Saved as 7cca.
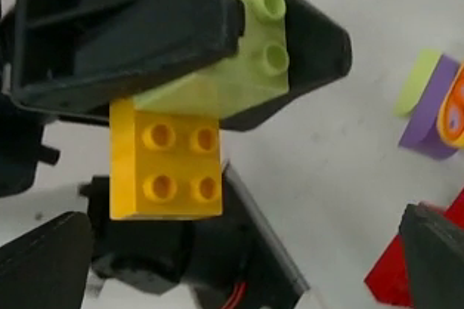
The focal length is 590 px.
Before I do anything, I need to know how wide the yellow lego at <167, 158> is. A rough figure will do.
approximately 35 mm
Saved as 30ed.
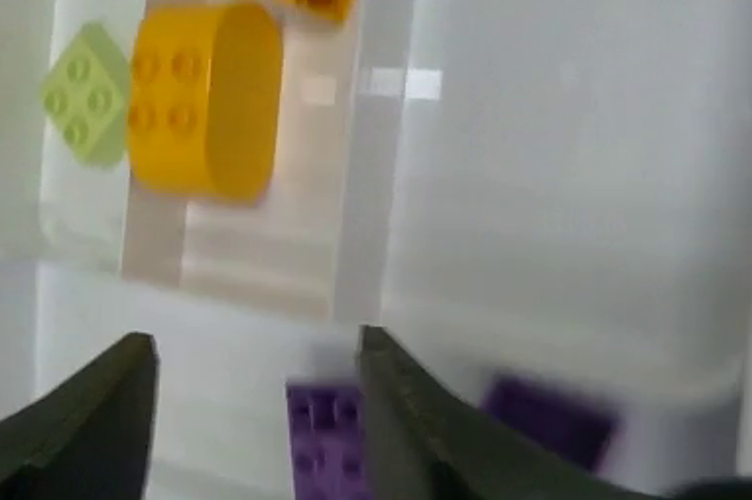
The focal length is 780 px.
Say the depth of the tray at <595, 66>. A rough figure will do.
approximately 206 mm
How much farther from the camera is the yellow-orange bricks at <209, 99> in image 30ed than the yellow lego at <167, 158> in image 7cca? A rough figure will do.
44 mm
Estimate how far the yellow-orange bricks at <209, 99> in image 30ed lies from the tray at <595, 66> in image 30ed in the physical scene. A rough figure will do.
approximately 106 mm
